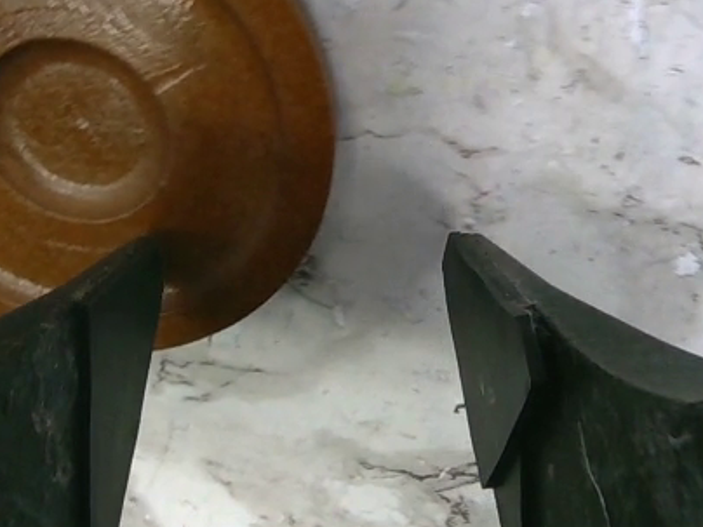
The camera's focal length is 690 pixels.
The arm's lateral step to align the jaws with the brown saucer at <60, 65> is five centimetres left.
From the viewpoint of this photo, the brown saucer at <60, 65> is fourteen centimetres away.
